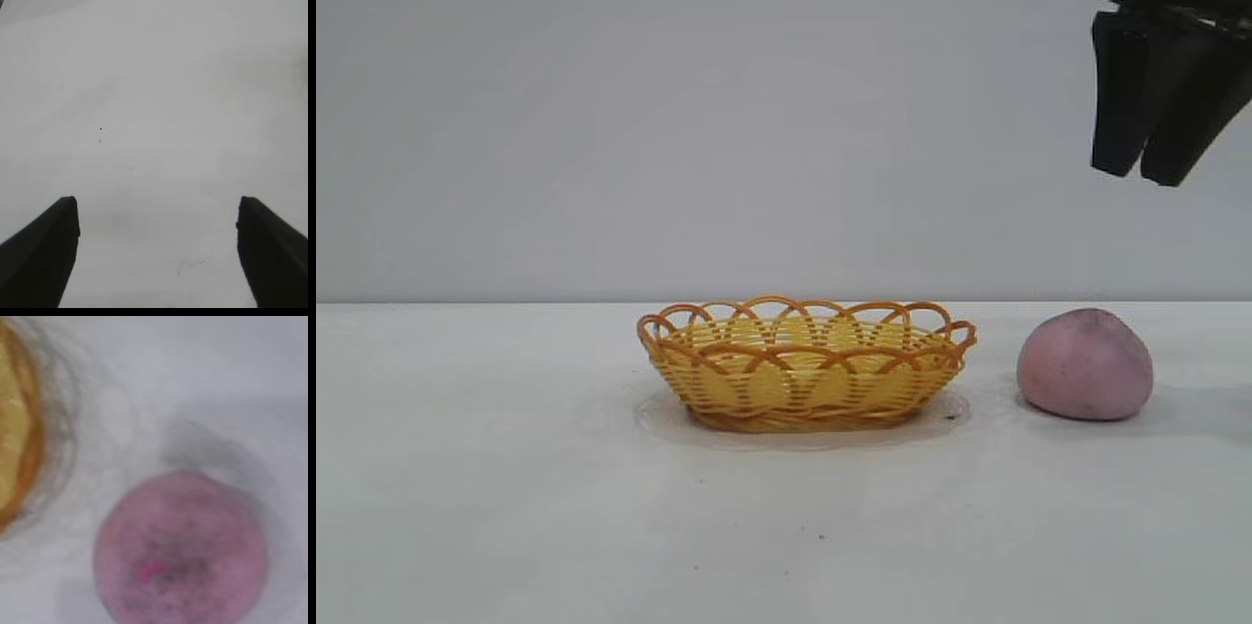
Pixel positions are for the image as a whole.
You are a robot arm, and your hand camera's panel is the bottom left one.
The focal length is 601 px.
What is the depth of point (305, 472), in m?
0.227
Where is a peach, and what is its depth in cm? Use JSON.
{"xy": [181, 556], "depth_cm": 19.0}
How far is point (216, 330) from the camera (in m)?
0.230
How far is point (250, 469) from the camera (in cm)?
23.0
